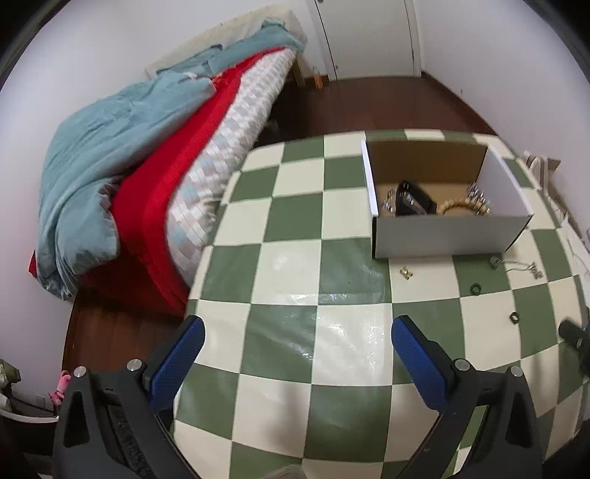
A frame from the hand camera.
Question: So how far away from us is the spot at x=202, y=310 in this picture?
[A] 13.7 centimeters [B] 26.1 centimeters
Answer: B

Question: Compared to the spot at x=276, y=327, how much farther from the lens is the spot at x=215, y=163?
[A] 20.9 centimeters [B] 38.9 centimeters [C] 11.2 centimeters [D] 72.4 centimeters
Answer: A

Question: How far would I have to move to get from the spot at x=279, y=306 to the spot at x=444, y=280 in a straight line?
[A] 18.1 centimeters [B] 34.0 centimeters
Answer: A

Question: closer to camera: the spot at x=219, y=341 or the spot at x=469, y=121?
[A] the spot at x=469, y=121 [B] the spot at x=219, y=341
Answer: B

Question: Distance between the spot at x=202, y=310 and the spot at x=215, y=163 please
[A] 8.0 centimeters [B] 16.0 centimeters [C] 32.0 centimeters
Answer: C

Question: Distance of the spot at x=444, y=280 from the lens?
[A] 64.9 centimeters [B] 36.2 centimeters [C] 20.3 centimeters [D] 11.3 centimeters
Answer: C

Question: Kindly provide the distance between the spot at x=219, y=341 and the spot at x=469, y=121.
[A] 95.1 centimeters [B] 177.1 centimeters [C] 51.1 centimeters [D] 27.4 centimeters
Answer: B

